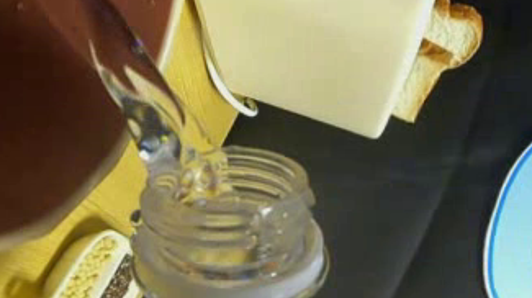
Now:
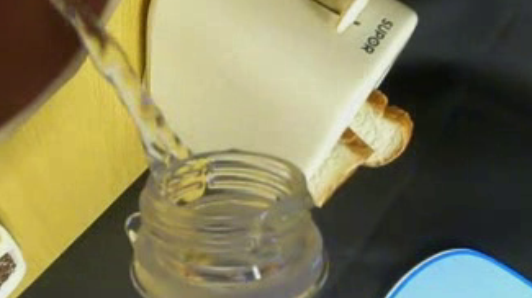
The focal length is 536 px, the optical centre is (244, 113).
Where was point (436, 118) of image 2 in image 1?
[495, 4]
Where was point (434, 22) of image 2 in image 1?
out of view
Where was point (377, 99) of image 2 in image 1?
[441, 1]
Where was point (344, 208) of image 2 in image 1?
[436, 116]
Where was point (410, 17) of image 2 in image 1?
out of view
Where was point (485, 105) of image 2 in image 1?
out of view
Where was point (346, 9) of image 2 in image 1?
out of view
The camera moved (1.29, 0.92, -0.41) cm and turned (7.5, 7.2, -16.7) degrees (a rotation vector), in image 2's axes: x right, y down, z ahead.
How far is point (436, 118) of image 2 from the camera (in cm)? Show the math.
In image 1: (495, 4)
Lens distortion: too large to triangulate
Estimated depth: about 74.0 cm
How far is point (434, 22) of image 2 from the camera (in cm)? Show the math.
In image 1: out of view, so can't triangulate
Estimated depth: about 90.3 cm
